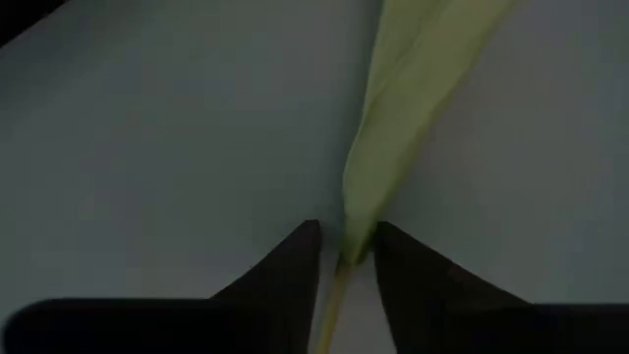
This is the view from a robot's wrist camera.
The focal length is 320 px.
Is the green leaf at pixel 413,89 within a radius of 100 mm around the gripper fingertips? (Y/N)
Y

